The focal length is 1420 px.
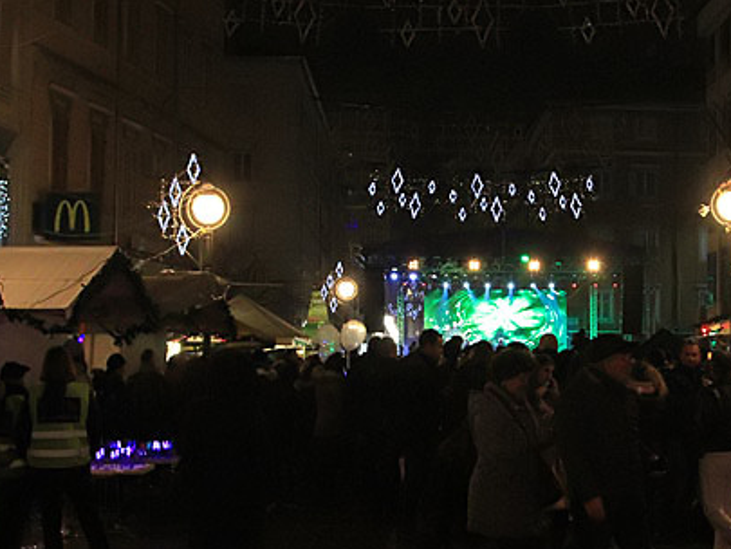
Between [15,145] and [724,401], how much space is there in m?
16.7

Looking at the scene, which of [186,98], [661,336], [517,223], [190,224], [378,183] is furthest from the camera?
[517,223]

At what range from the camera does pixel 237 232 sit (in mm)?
41826

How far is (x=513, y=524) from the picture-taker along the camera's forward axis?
28.3ft

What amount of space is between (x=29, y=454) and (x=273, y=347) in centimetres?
1773

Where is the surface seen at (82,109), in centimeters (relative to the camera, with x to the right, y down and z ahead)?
(-556, -325, 2831)

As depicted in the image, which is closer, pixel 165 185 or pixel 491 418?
pixel 491 418

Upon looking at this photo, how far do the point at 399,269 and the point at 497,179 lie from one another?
3.73 m

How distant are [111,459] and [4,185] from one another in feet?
37.1

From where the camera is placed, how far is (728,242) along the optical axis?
147 feet

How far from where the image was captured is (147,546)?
44.1 feet

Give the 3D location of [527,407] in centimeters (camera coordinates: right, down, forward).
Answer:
(101, 82, 878)

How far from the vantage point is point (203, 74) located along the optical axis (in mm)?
37168

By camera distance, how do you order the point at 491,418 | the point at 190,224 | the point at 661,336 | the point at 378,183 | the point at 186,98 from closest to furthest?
the point at 491,418 < the point at 661,336 < the point at 190,224 < the point at 186,98 < the point at 378,183

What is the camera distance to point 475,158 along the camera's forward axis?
45.9 metres

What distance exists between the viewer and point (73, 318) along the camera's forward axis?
14606mm

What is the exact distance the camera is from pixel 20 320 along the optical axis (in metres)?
14.9

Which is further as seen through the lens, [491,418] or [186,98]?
[186,98]

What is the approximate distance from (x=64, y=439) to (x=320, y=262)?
1781 inches

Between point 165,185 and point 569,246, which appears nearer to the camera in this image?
point 165,185

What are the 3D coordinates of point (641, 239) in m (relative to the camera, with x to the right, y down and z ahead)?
(11.87, -1.52, 60.58)

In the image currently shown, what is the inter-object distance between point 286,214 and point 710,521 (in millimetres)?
34737

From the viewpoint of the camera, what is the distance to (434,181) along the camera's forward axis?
132ft
